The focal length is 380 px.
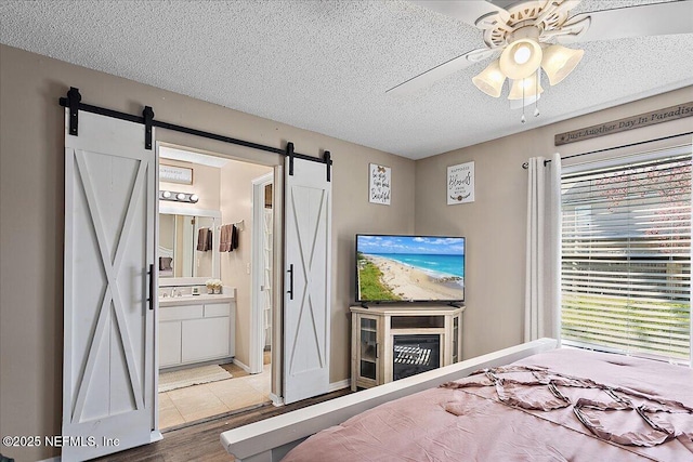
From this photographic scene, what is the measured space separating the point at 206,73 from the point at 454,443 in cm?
248

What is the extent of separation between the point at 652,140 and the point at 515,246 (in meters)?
1.28

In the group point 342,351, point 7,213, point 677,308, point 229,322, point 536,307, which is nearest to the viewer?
point 7,213

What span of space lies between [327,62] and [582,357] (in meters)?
2.32

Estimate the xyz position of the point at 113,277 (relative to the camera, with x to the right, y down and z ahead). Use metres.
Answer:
(-1.53, 0.30, 2.48)

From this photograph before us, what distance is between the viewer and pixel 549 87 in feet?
8.52

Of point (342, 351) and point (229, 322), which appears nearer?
point (342, 351)

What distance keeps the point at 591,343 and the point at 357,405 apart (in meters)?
2.35

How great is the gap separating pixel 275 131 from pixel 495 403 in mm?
2734

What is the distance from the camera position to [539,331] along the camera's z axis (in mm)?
3199

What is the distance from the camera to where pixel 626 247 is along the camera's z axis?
2842mm

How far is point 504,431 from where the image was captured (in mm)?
1292

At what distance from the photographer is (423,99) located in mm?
2883

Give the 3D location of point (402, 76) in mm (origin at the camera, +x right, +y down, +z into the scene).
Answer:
(366, -1017, 2488)

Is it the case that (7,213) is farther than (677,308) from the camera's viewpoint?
No

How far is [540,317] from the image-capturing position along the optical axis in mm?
3199

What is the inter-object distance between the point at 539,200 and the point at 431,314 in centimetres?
140

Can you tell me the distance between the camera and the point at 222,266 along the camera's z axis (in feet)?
16.2

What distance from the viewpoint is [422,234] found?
14.7ft

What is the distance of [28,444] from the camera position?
221 centimetres

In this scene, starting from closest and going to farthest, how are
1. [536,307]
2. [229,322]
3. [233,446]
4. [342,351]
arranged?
1. [233,446]
2. [536,307]
3. [342,351]
4. [229,322]

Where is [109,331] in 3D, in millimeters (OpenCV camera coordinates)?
(-1541, 656, 2467)

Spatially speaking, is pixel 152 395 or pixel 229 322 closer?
pixel 152 395
